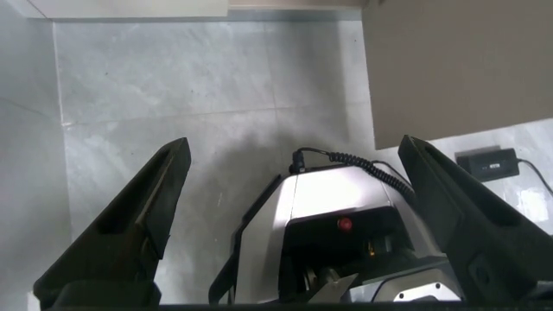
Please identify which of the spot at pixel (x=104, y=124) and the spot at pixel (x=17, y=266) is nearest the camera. the spot at pixel (x=17, y=266)
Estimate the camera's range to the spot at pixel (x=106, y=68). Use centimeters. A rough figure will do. 73 cm
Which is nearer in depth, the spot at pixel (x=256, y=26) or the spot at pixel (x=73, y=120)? the spot at pixel (x=73, y=120)
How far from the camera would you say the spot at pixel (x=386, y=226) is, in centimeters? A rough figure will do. 61 cm
